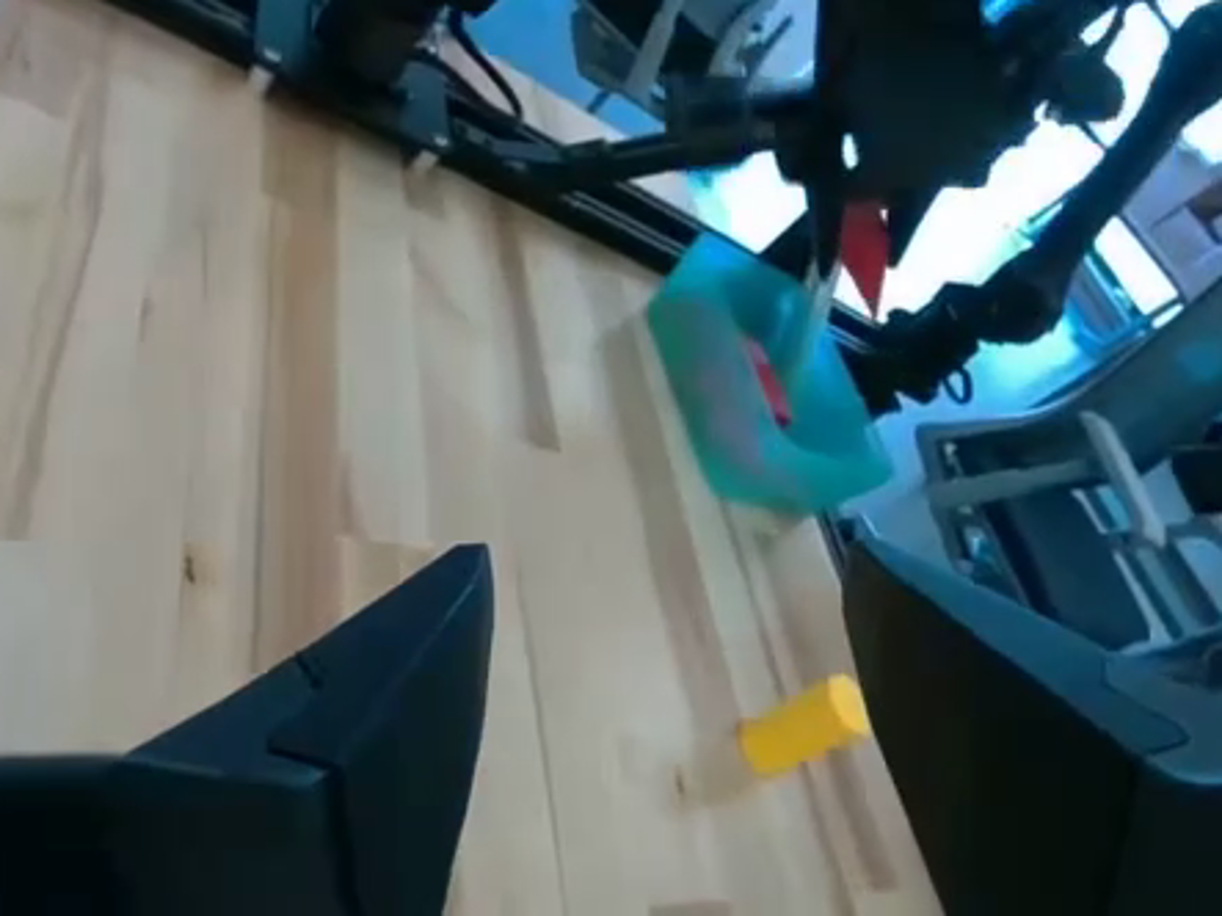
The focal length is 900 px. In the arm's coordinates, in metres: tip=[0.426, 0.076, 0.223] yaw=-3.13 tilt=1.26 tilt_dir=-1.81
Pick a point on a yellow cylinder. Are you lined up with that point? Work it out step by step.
Yellow cylinder: at (817, 721)
Where the gripper would land, going straight down: below the image
Error right in the image ≈ 0.256 m
Error up in the image ≈ 0.146 m
Image right, in the arm's axes = (cos(yaw), sin(yaw)) = (cos(-3.13), sin(-3.13)) = (-1.000, -0.012)
Image up, in the arm's axes = (-sin(yaw), cos(yaw)) = (0.012, -1.000)
Move = error right · image right + error up · image up = 0.256 · (-1.000, -0.012) + 0.146 · (0.012, -1.000) = (-0.254, -0.149) m
Target = tip + move = (0.426, 0.076) + (-0.254, -0.149) = (0.172, -0.073) m
Distance to move = √((-0.254)² + (-0.149)²) = 0.294 m
Lined up (within 0.02 m)? 0.294 ≥ 0.02, so no
